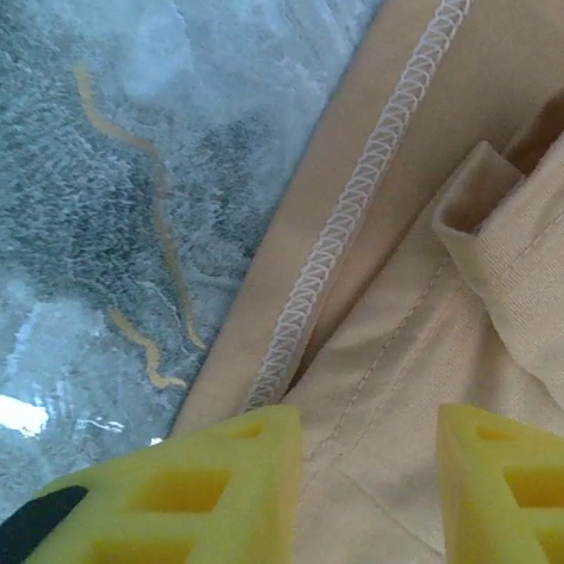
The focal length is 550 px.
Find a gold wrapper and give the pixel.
I don't see the gold wrapper anywhere in the frame.
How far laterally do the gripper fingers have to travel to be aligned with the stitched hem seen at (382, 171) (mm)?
About 3 mm to the right, I think.
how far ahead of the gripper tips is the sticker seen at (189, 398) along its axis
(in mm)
I can't spot any sticker.
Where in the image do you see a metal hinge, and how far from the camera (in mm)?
This photo doesn't show any metal hinge.
